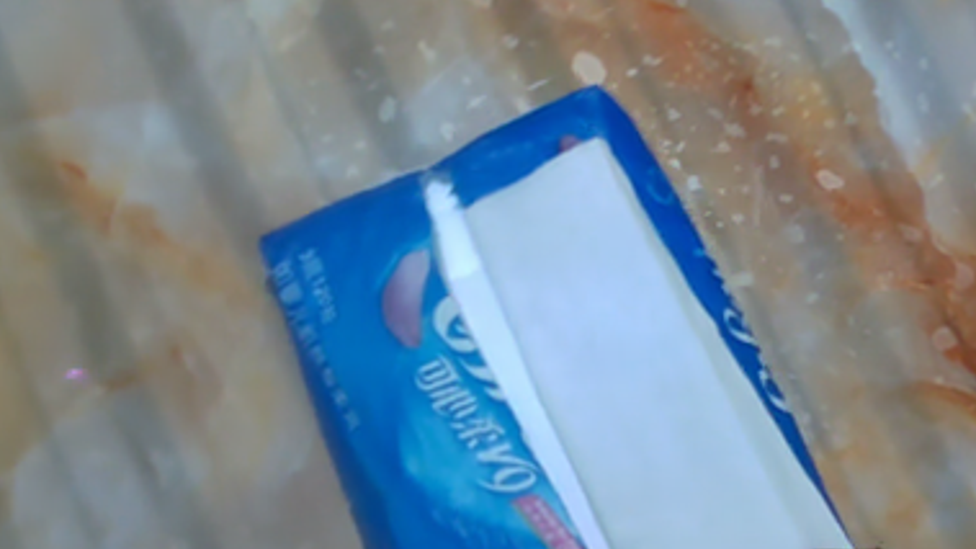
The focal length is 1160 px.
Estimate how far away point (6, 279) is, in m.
0.310
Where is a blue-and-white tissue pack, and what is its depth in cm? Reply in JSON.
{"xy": [583, 485], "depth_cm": 24.8}
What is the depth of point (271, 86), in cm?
31.7
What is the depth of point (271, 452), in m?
0.305
